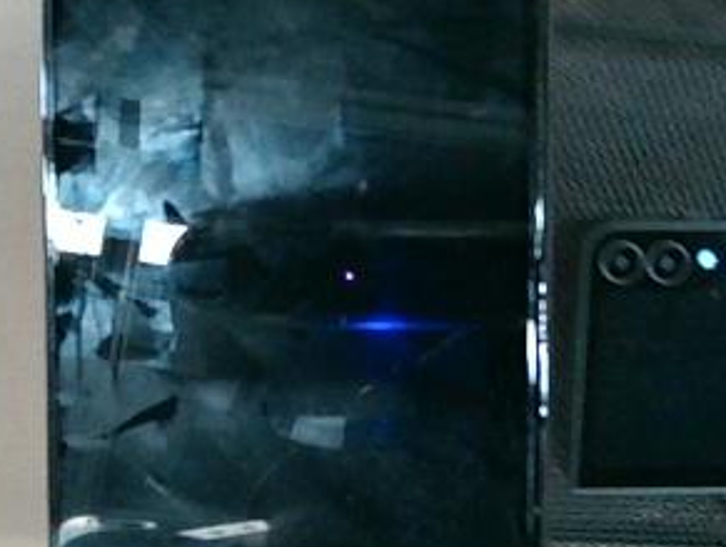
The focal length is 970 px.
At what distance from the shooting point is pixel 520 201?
137mm

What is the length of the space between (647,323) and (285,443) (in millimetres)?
168

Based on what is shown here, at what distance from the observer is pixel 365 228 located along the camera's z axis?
0.452ft

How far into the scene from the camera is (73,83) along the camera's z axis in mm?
139

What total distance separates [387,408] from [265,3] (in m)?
0.060

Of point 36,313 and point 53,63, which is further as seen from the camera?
point 36,313

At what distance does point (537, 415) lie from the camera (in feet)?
0.450

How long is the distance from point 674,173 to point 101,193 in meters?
0.313

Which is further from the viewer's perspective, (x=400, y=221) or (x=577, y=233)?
(x=577, y=233)

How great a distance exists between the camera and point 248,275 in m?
0.139

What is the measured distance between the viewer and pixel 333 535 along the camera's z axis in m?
0.138

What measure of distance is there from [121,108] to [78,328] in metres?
0.032

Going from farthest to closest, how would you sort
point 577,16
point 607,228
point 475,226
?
point 577,16
point 607,228
point 475,226

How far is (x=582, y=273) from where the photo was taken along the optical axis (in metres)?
0.275

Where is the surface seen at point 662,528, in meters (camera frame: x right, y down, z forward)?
(0.128, 0.109, 0.407)

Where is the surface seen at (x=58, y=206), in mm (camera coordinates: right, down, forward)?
(-44, -10, 139)

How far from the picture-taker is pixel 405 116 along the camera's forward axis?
0.138 m

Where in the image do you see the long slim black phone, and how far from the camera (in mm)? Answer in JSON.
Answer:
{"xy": [293, 325], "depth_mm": 138}
